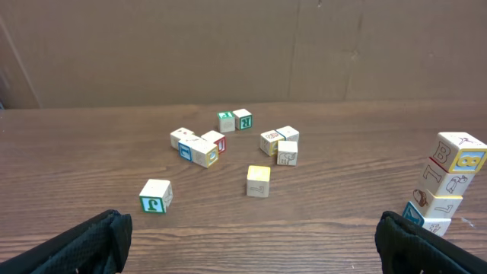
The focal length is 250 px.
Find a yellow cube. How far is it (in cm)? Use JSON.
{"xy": [259, 181], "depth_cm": 32.5}
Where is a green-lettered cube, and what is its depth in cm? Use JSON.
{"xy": [156, 195], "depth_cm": 29.8}
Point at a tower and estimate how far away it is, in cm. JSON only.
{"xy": [450, 183], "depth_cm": 24.6}
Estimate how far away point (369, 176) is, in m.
0.379
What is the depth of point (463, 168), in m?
0.238
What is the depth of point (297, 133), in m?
0.433
